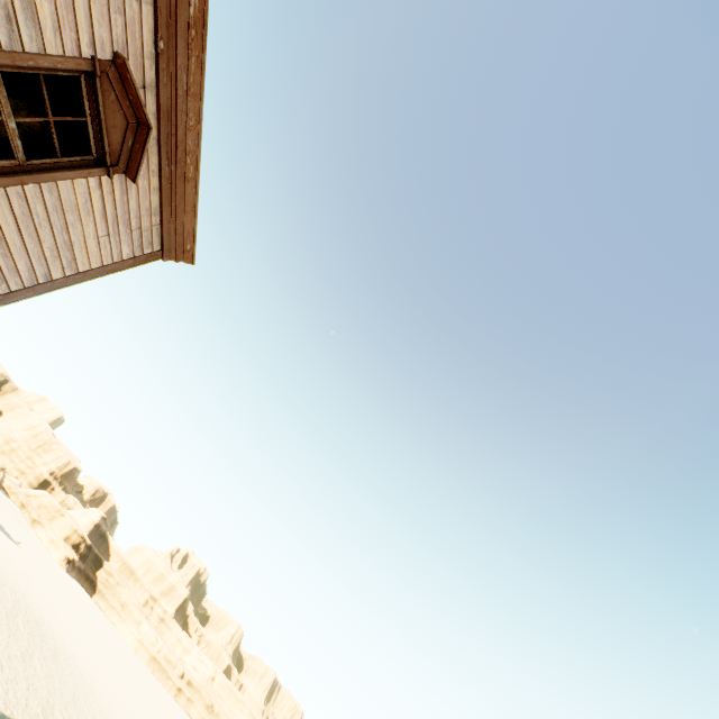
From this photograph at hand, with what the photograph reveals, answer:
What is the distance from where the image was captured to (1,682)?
38.3 ft

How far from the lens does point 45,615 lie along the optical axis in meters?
24.6

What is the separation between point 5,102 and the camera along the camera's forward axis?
3486 mm

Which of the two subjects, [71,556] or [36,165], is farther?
[71,556]

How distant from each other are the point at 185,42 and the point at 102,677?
3820cm

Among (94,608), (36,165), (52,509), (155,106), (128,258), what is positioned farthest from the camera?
(52,509)

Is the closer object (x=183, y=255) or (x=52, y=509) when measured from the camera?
(x=183, y=255)

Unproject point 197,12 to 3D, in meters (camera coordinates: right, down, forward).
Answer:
(-1.80, -3.84, 3.99)

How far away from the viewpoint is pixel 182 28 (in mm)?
4023

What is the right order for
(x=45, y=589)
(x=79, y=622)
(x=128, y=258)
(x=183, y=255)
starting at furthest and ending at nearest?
(x=79, y=622), (x=45, y=589), (x=183, y=255), (x=128, y=258)

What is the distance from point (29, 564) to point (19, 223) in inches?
1841

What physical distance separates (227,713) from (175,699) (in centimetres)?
1500

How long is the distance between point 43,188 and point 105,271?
4.90 feet

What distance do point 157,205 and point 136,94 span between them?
157 cm

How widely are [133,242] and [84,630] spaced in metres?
46.4

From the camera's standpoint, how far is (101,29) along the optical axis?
361cm

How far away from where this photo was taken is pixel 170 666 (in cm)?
7181

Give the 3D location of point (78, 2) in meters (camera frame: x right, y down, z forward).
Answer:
(-2.63, -3.33, 3.36)

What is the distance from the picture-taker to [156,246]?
595cm

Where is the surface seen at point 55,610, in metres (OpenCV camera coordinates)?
(-24.59, 20.32, 29.09)

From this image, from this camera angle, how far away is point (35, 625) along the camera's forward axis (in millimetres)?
20438

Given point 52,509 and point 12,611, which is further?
point 52,509

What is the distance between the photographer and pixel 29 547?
4478 cm
